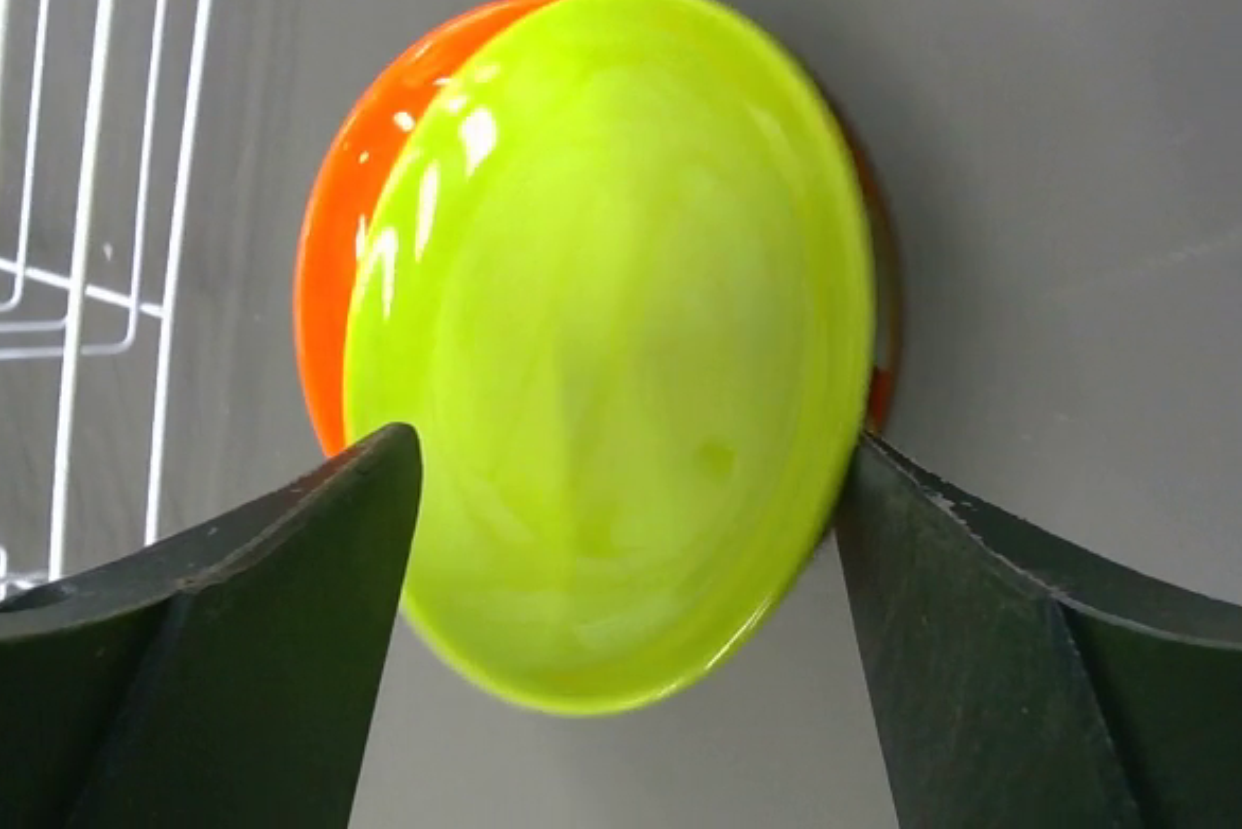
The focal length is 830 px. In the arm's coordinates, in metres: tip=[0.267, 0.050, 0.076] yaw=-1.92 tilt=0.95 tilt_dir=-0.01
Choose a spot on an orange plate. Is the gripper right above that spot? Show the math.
Orange plate: at (350, 181)
Where the gripper would land: (647, 433)
Error right in the image ≈ -0.092 m
Error up in the image ≈ 0.057 m
Image right, in the arm's axes = (cos(yaw), sin(yaw)) = (cos(-1.92), sin(-1.92)) = (-0.342, -0.940)
Image up, in the arm's axes = (-sin(yaw), cos(yaw)) = (0.940, -0.342)
Move = error right × image right + error up × image up = -0.092 × (-0.342, -0.940) + 0.057 × (0.940, -0.342) = (0.085, 0.067) m
Target = tip + move = (0.267, 0.050) + (0.085, 0.067) = (0.352, 0.117) m
Length of the move = √(0.085² + 0.067²) = 0.108 m
Lined up (within 0.02 m)? 0.108 ≥ 0.02, so no
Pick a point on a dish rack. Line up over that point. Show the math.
Dish rack: at (85, 113)
Where the gripper would land: (647, 433)
Error right in the image ≈ -0.244 m
Error up in the image ≈ 0.096 m
Image right, in the arm's axes = (cos(yaw), sin(yaw)) = (cos(-1.92), sin(-1.92)) = (-0.342, -0.940)
Image up, in the arm's axes = (-sin(yaw), cos(yaw)) = (0.940, -0.342)
Move = error right × image right + error up × image up = -0.244 × (-0.342, -0.940) + 0.096 × (0.940, -0.342) = (0.174, 0.197) m
Target = tip + move = (0.267, 0.050) + (0.174, 0.197) = (0.441, 0.247) m
Length of the move = √(0.174² + 0.197²) = 0.263 m
Lined up already (within 0.02 m)? 0.263 ≥ 0.02, so no
